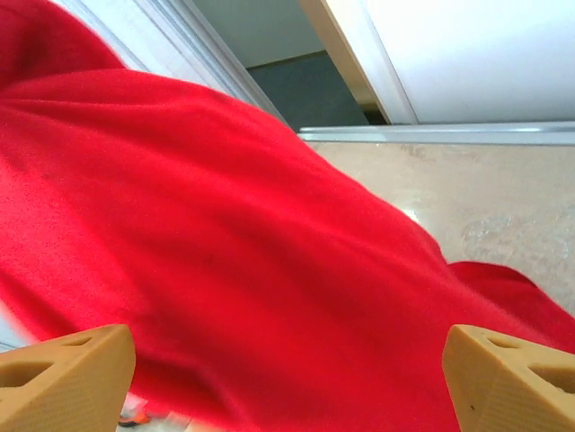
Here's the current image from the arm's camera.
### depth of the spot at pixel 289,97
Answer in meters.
That's 2.691m.

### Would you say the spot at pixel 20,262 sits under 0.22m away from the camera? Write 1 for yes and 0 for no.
1

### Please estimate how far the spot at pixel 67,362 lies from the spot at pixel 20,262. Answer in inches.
Around 2.5in, point to point.

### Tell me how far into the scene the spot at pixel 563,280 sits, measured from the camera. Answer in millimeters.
I'd estimate 364mm.

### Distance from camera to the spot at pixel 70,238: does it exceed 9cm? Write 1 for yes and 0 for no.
1

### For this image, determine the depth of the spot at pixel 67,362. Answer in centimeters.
Looks like 7.1cm.

